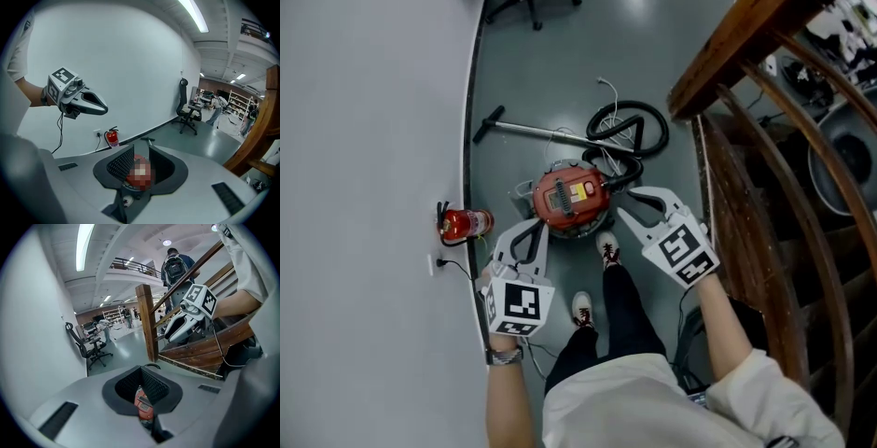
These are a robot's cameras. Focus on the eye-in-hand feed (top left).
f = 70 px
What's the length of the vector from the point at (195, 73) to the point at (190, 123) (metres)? 1.757
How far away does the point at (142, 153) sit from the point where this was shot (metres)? 0.935
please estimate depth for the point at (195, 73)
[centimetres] 169.9
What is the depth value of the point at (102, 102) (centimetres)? 18.8
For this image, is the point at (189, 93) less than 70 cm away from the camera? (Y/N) N.
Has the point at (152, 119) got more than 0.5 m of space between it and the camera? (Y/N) Y.
